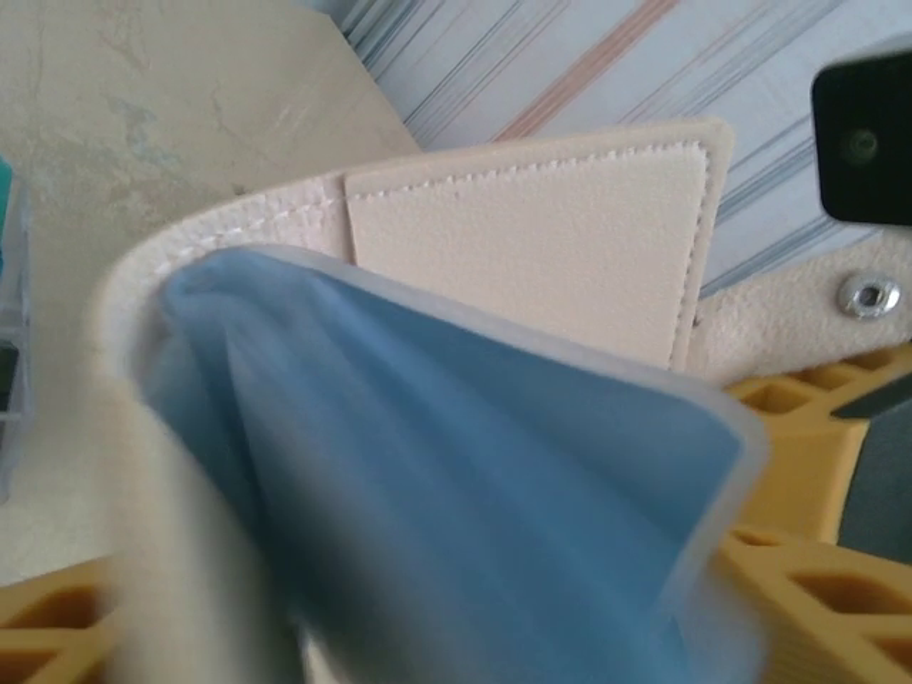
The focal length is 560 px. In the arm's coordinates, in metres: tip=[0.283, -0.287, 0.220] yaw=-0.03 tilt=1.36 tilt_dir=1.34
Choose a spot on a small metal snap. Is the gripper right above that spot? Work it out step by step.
Small metal snap: at (869, 295)
Where the gripper would land: below the image
Gap right in the image ~ 0.046 m
Gap up in the image ~ 0.041 m
Image right, in the arm's axes = (cos(yaw), sin(yaw)) = (cos(-0.03), sin(-0.03)) = (1.000, -0.030)
Image up, in the arm's axes = (-sin(yaw), cos(yaw)) = (0.030, 1.000)
Move = gap right * image right + gap up * image up = 0.046 * (1.000, -0.030) + 0.041 * (0.030, 1.000) = (0.047, 0.040) m
Target = tip + move = (0.283, -0.287) + (0.047, 0.040) = (0.330, -0.247) m
Distance to move = sqrt(0.047**2 + 0.040**2) = 0.062 m
Lined up (within 0.02 m)? 0.062 >= 0.02, so no
